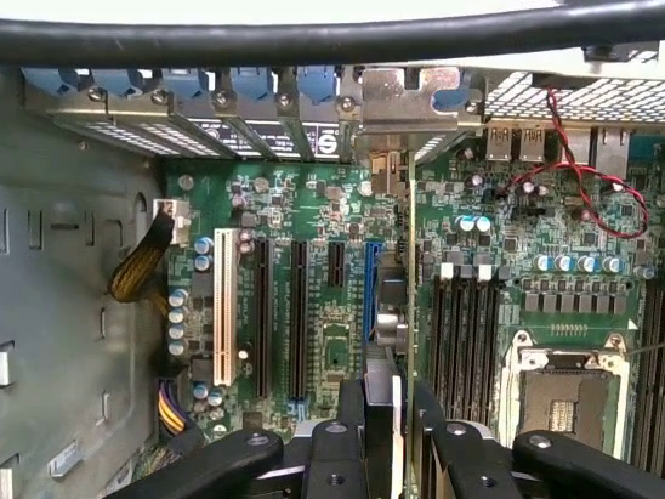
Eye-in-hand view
Estimate the distance between the camera and the point at 78,128. Report lengths in inches. Roughly is fine.
Answer: 7 in
Estimate the distance between the camera and the point at 271,363. Report lengths in inches. Roughly is fine.
Answer: 11 in
Estimate the distance between the camera and the point at 274,289. Report lengths in inches. Roughly is fine.
Answer: 11 in
